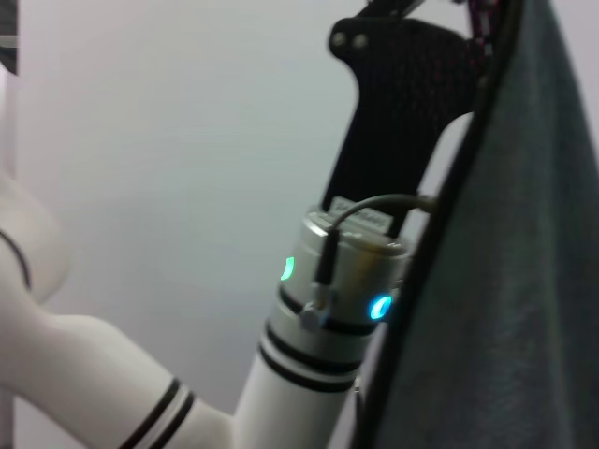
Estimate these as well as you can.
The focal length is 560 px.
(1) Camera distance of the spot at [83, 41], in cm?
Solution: 62.6cm.
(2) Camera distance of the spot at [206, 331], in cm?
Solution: 61.1cm.
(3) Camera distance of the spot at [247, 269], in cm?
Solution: 60.8cm.
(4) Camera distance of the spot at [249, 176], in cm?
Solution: 60.9cm.
